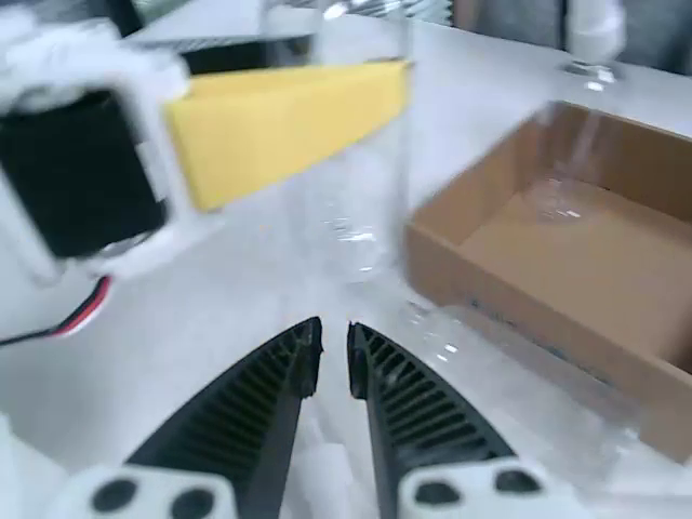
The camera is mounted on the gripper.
* **camera-nearest of point x=127, y=134 and point x=167, y=385:** point x=127, y=134
* **camera depth of point x=224, y=347:** 0.30m
* **point x=30, y=415 distance from point x=224, y=347:** 0.11m
